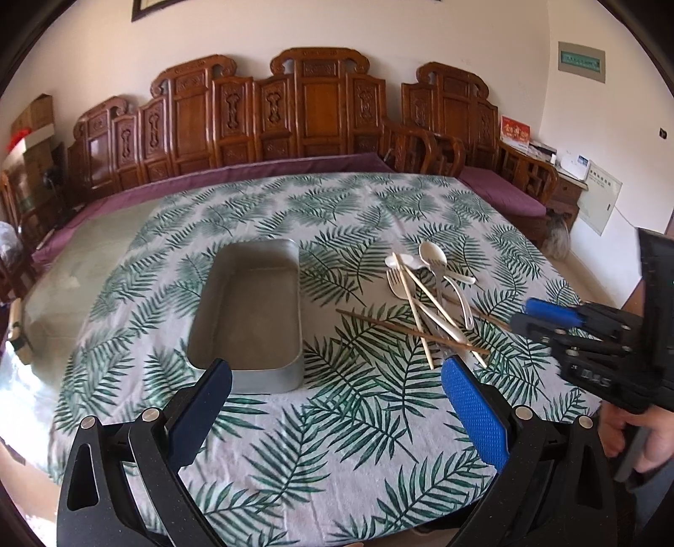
Locate an empty grey metal tray with one point. Answer: (x=249, y=312)
At which pixel can you see the palm-leaf tablecloth, and how far away, in cm? Answer: (x=320, y=442), 21.5 centimeters
Checking: how far is point (x=338, y=91) from my camera right now? (Unit: cm) Reply in plain English. Answer: The estimated depth of point (x=338, y=91) from the camera is 106.8 centimeters.
